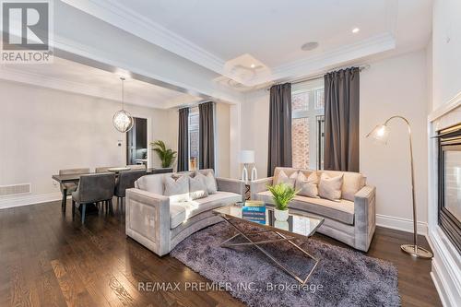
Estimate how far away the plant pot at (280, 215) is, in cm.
229.1
